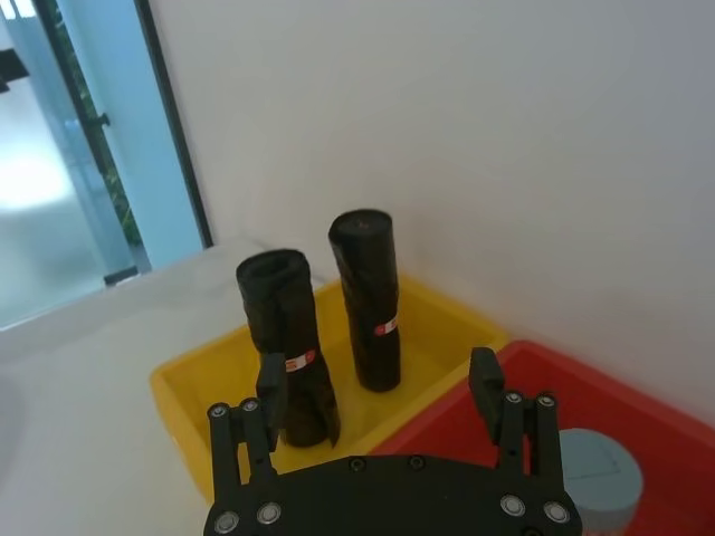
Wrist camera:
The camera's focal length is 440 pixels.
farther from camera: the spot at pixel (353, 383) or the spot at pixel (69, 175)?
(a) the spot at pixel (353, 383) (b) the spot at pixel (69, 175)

(b)

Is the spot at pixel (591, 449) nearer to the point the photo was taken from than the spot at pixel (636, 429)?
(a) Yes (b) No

(a)

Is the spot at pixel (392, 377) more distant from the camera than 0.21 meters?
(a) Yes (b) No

(a)

